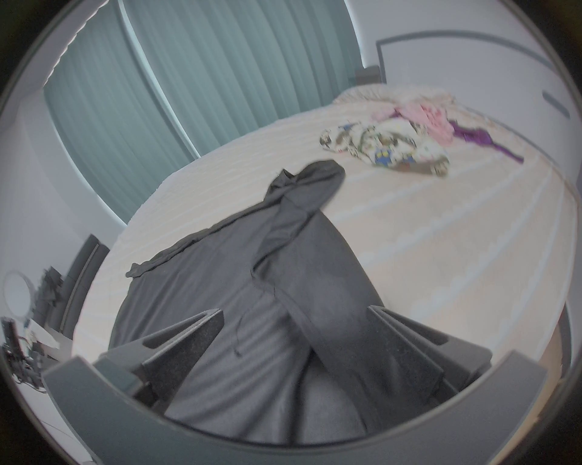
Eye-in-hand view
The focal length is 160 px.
Does the camera see pixel (196, 156) from a shorter distance than pixel (224, 277)?
No
Does the camera see pixel (235, 162) from a shorter distance than pixel (215, 279)?
No
Does the camera see pixel (277, 103) from a shorter distance than pixel (282, 133)?
No
